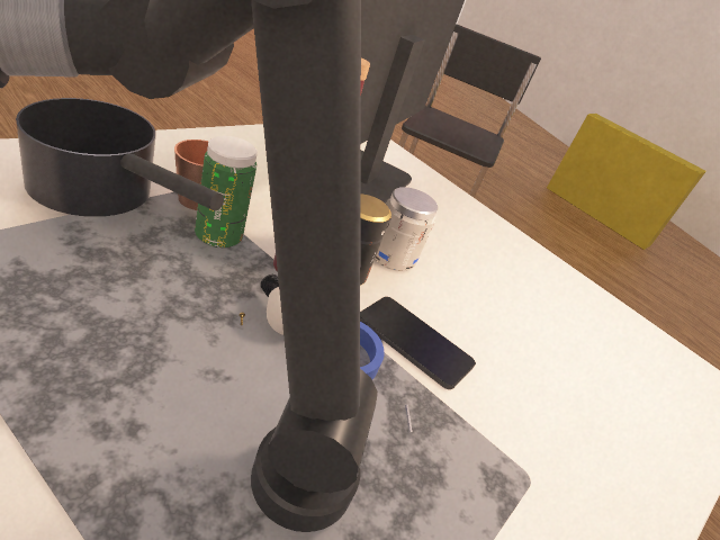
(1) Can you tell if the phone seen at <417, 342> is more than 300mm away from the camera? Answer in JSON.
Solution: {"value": true}
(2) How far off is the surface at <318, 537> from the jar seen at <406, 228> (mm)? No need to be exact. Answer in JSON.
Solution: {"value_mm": 448}
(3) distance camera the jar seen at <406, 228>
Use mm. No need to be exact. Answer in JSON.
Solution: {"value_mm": 788}
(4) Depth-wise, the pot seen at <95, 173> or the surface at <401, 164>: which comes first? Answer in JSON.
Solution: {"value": "pot seen at <95, 173>"}
